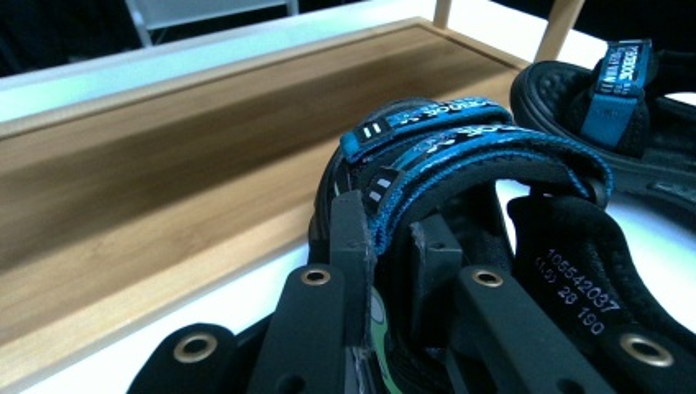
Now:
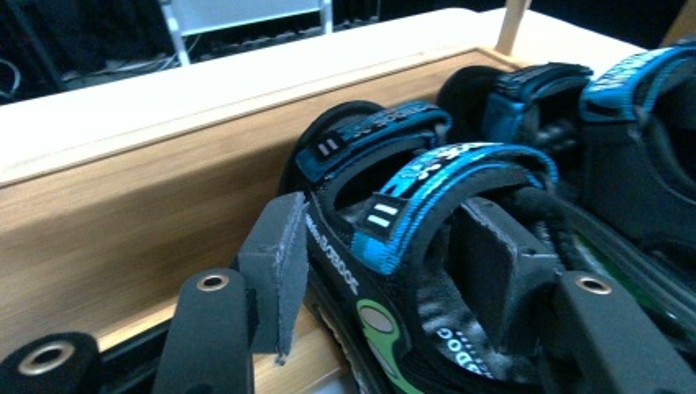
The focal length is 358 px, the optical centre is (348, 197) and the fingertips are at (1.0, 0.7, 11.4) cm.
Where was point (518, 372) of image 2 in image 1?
[390, 188]
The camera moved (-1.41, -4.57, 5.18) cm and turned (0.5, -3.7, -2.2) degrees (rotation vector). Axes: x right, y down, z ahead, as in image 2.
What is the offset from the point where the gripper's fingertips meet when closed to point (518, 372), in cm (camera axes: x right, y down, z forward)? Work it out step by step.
Same point in image 1: (390, 188)
Lens distortion: small
Corrected for the turn = (390, 188) rotated by (-0.5, 3.7, 2.2) degrees = (414, 193)
Shift in y = 193 − 372 = -179 px
Pixels from centre = 193 − 197 = -4 px
Depth = (focal length × move down − pixels from centre × move ahead) / shift = (358 × (-4.57) − (-4) × 5.18) / (-179) = (-1636.06 − (-20.72)) / (-179) = -1615.34 / (-179) = 9.0 cm
Right of the camera = (x − centre x) × depth / focal length = (518 − 348) × 9.0 / 358 = 4.3 cm
Down from the camera = (y − centre y) × depth / focal length = (372 − 197) × 9.0 / 358 = 4.4 cm
Offset = (right, down, depth) − fingertips = (4.3, 4.4, 9.0) − (1.0, 0.7, 11.4) = (3.3, 3.7, -2.4) cm
Would closing now pinch that exact spot? no
